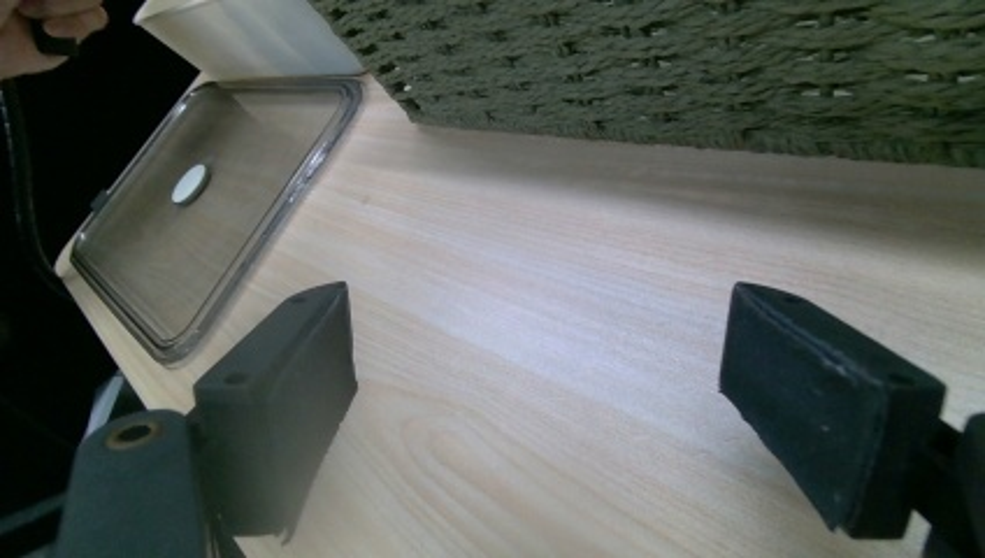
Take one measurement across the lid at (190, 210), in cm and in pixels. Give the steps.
Real span ≈ 20.5 cm
Endpoints: (118, 315), (281, 80)
Span in the image = √((281 − 118)² + (315 − 80)²) = 286 px
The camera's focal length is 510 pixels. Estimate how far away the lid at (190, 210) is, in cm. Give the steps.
Distance from the camera = focal length × real span / span in the image = 510 × 20.5 / 286 = 36.6 cm
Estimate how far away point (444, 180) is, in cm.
23.1
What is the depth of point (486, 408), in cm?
16.4
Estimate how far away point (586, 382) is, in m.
0.151
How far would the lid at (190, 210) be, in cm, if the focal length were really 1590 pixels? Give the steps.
Distance from the camera = focal length × real span / span in the image = 1590 × 20.5 / 286 = 114.0 cm
